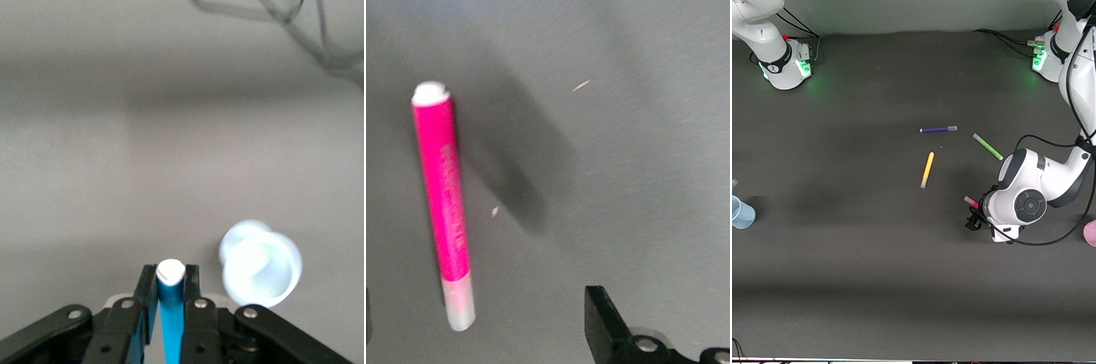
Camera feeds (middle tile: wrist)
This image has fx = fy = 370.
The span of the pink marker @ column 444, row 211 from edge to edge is 1.6 cm.
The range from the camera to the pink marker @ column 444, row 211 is 16.4 cm.
